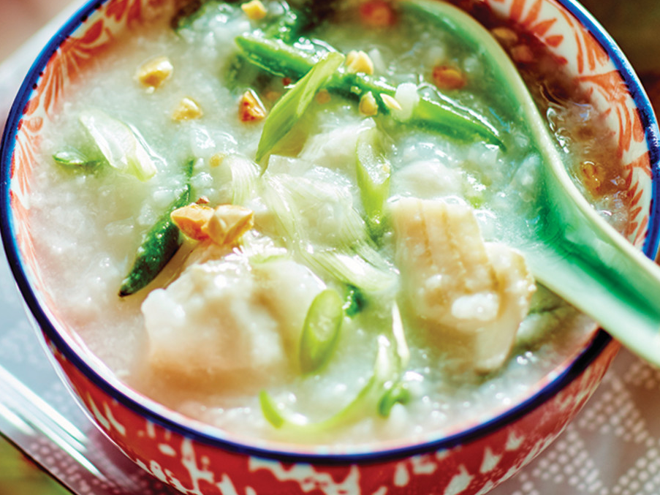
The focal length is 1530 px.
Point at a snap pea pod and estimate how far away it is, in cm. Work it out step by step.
Location: (362, 85)
Edge pixels: (235, 39), (501, 138)
Span in pixels = √((501 − 235)² + (138 − 39)²) = 284 px
Real span ≈ 6.0 cm
Depth = focal length × real span ÷ span in pixels = 1530 × 6.0 ÷ 284 = 32.3 cm
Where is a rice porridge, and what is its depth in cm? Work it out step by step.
Location: (313, 213)
Edge pixels: (42, 175), (623, 227)
Span in pixels = √((623 − 42)² + (227 − 175)²) = 583 px
Real span ≈ 11.6 cm
Depth = focal length × real span ÷ span in pixels = 1530 × 11.6 ÷ 583 = 30.4 cm
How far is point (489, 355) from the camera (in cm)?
28.3
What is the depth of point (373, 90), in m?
0.321
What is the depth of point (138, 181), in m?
0.316
